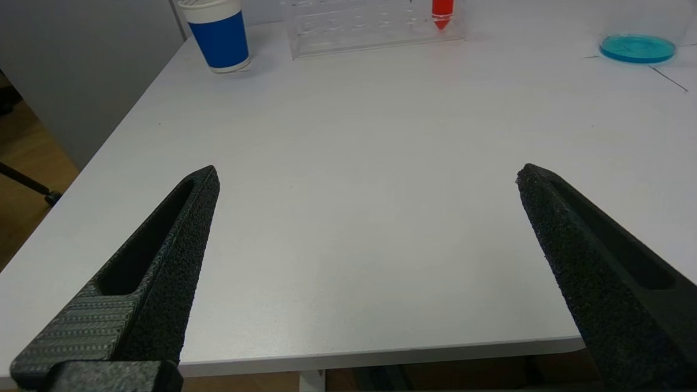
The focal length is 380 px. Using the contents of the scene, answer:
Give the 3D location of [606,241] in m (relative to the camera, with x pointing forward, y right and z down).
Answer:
(0.090, 0.061, 0.011)

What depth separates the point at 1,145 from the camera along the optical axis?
2098 millimetres

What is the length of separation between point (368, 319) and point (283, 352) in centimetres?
5.3

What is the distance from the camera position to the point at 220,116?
1.422 feet

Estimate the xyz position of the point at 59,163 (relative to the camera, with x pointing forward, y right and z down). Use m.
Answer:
(1.897, -1.476, -0.167)

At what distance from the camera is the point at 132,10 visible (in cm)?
69.6

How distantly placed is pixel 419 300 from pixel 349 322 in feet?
0.148

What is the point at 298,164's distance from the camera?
0.350 meters

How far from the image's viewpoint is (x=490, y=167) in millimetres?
318

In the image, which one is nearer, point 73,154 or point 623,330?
point 623,330

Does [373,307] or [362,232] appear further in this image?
[362,232]

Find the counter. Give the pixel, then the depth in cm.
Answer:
[369, 172], 33.1 cm

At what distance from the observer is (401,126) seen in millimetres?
377

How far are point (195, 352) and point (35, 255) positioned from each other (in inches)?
7.21

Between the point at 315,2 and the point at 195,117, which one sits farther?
the point at 315,2

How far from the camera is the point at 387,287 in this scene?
0.802 ft

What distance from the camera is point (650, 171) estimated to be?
11.58 inches

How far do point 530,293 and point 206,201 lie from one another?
201 millimetres
